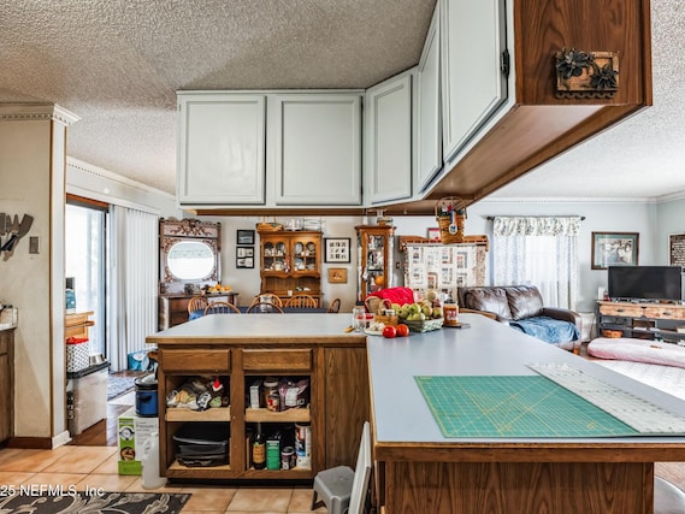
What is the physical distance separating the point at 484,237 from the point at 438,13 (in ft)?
16.3

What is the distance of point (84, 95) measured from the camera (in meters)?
2.56

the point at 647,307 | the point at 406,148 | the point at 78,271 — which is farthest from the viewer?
the point at 647,307

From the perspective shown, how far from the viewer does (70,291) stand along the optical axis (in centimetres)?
364

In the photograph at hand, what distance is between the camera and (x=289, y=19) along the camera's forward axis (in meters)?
1.75

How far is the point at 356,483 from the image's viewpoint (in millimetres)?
1392

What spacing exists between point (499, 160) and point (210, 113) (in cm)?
183

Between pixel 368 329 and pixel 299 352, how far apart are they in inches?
15.6

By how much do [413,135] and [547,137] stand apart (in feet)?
3.33

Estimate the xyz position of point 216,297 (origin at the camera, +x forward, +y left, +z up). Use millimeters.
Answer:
(6009, 1924, -625)

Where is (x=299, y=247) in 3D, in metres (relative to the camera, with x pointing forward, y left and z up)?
(6.09, 0.67, 0.15)

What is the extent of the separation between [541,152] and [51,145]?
310cm

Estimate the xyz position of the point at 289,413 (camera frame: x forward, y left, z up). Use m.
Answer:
(2.15, 0.29, -0.86)

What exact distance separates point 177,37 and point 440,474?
2.12m

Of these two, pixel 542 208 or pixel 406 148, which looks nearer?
pixel 406 148

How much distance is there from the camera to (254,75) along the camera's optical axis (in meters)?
2.28

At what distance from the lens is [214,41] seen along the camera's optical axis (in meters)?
1.93

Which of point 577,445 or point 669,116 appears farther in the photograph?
point 669,116

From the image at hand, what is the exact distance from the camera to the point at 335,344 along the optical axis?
2.12 meters

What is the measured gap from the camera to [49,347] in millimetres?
2772

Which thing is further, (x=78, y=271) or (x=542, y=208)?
(x=542, y=208)

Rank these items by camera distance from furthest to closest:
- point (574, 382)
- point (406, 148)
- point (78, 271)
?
point (78, 271) > point (406, 148) > point (574, 382)

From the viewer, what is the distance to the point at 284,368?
2112 millimetres
